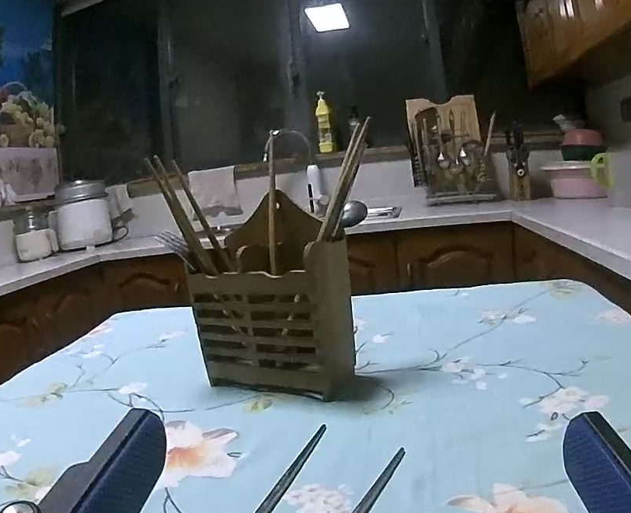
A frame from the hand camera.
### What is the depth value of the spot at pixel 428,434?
12.6 inches

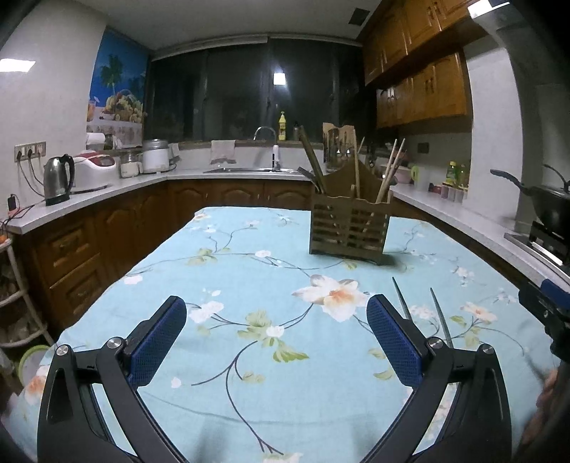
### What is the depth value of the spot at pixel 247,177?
53.6 inches

